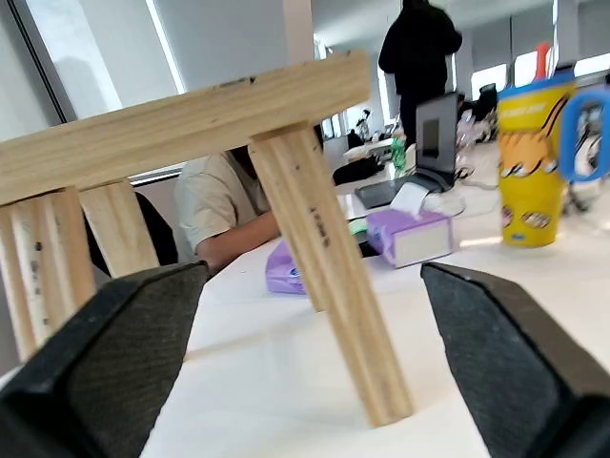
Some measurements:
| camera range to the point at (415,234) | 43 cm |
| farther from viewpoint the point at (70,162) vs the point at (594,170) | the point at (594,170) |
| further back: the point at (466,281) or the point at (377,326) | the point at (377,326) |
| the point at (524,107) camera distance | 38 cm |
